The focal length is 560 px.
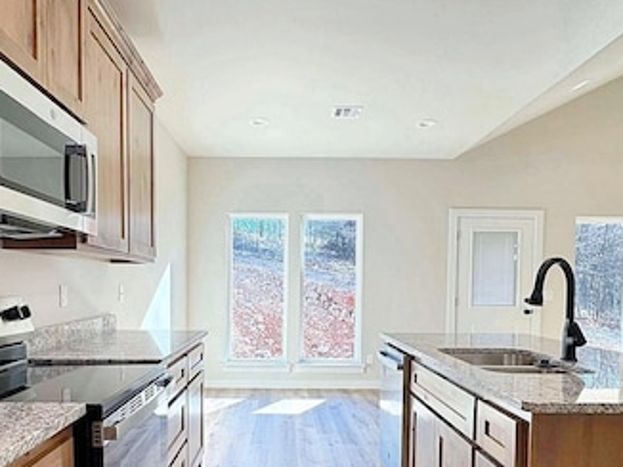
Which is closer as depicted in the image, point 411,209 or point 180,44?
point 180,44

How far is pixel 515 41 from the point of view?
3.40 meters

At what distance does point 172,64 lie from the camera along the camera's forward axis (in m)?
3.64

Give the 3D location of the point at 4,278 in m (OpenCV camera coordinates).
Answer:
(-1.24, 0.19, 2.19)

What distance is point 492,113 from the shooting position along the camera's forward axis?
15.6ft

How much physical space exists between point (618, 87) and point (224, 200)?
460 centimetres

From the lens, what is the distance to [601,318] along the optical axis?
6532 mm

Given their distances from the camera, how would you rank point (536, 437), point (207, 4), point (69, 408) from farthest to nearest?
point (207, 4) → point (536, 437) → point (69, 408)

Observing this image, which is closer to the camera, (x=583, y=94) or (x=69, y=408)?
(x=69, y=408)

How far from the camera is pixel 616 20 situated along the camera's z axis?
3.19m

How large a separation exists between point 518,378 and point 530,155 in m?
5.26

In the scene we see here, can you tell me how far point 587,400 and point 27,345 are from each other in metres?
2.00

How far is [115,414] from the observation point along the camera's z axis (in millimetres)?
1402

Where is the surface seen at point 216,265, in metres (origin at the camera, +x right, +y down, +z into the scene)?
(-1.08, 0.38, 6.27)

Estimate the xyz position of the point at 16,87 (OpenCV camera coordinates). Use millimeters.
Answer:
(-774, -373, 1482)

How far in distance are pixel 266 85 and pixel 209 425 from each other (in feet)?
8.79

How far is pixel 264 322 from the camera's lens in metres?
6.28

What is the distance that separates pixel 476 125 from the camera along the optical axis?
200 inches

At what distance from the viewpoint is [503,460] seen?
1.62 m

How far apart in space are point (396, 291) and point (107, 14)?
462cm

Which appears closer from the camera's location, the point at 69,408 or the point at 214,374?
the point at 69,408

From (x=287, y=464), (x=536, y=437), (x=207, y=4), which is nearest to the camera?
(x=536, y=437)

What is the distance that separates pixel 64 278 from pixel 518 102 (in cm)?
349
